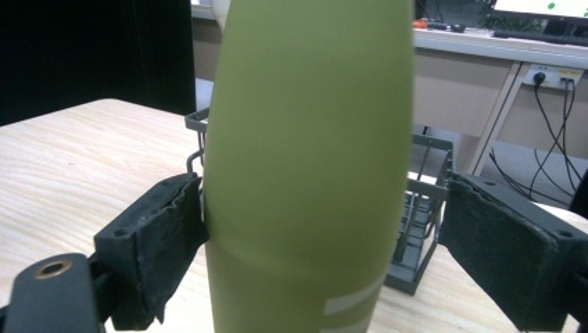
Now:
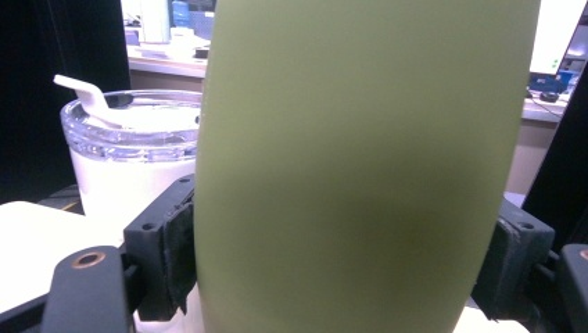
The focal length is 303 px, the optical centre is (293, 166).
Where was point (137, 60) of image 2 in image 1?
[196, 7]
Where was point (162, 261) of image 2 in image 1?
on the gripper
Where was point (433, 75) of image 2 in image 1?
out of view
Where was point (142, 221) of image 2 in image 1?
on the gripper
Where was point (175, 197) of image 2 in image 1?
on the gripper
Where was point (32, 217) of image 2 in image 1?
[124, 108]
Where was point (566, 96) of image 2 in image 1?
out of view
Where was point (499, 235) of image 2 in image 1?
on the gripper
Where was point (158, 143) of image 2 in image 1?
out of view
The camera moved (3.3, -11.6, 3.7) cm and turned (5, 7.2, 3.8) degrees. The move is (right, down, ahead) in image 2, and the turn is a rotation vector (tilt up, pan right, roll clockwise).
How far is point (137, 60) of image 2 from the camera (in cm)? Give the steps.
In image 1: (196, 7)
Lens distortion: small
Corrected for the turn = (196, 7) rotated by (-5, -7.2, -3.8) degrees = (147, 40)
Parallax in y = 40 - 60 = -20 px
Pixels from centre = 40 - 166 = -126 px
Depth = (focal length × move down - pixels from centre × move ahead) / parallax = (303 × (-11.6) - (-126) × 3.7) / (-20) = (-3514.8 - (-466.2)) / (-20) = -3048.6 / (-20) = 152.4 cm
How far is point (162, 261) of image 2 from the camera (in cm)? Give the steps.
In image 1: it moves with the camera, so can't triangulate
Depth ≈ 7.0 cm
